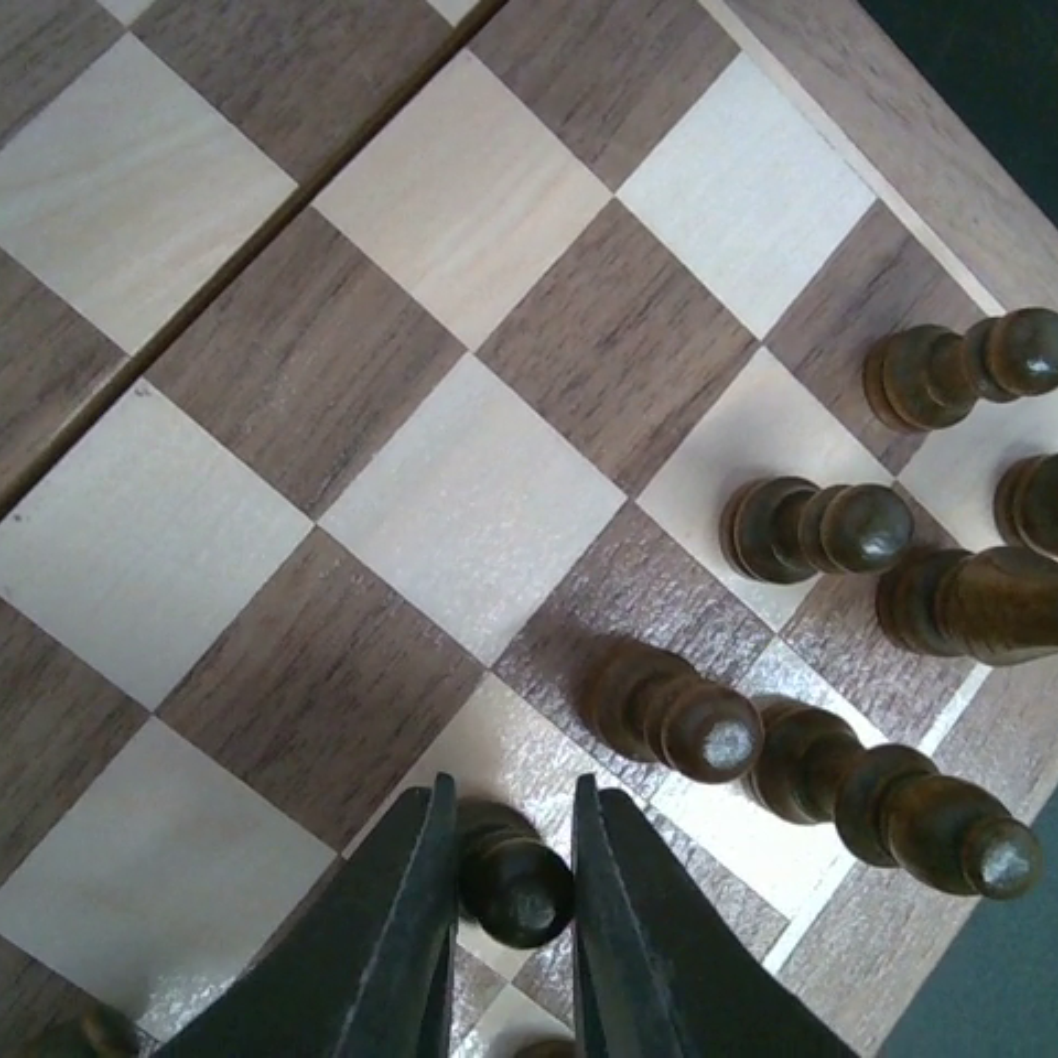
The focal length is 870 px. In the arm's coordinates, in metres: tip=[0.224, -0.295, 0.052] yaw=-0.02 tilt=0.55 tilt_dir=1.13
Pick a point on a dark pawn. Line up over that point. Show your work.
Dark pawn: pixel (929, 375)
Going straight down, the gripper lands at: (518, 833)
Offset right in the picture: about 0.060 m
Offset up in the picture: about 0.056 m
Picture right, in the arm's axes = (cos(yaw), sin(yaw)) = (cos(-0.02), sin(-0.02)) = (1.000, -0.020)
Picture up, in the arm's axes = (-sin(yaw), cos(yaw)) = (0.020, 1.000)
Move = offset right * picture right + offset up * picture up = 0.060 * (1.000, -0.020) + 0.056 * (0.020, 1.000) = (0.061, 0.055) m
New position = tip + move = (0.224, -0.295) + (0.061, 0.055) = (0.285, -0.240) m
Distance to move = sqrt(0.061^2 + 0.055^2) = 0.082 m
Lined up to begin with (within 0.02 m)? 0.082 >= 0.02, so no
